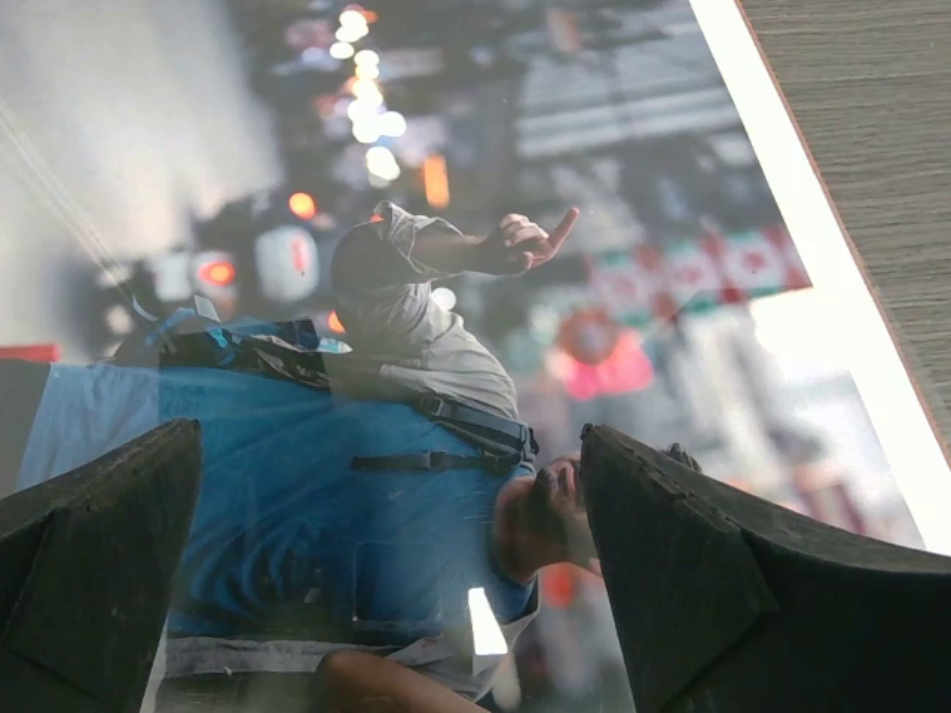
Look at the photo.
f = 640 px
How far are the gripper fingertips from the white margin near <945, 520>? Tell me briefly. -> 158 mm in a straight line.
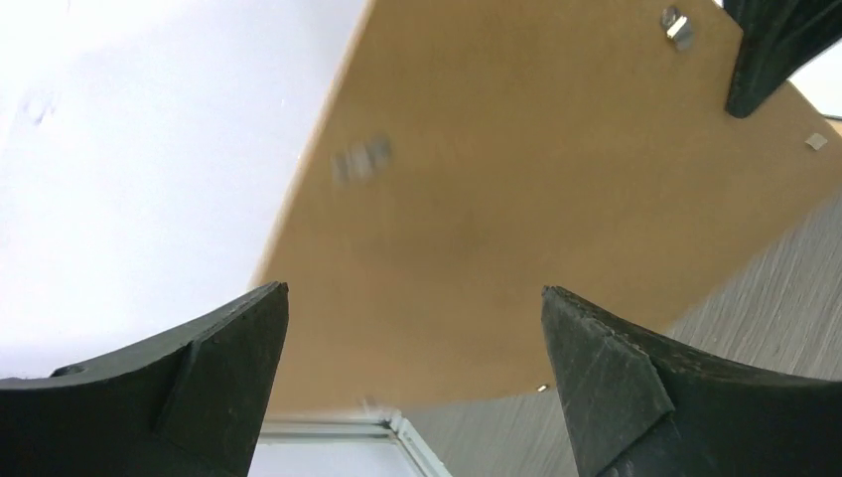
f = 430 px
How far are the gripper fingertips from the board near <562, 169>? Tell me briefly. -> 105 mm in a straight line.
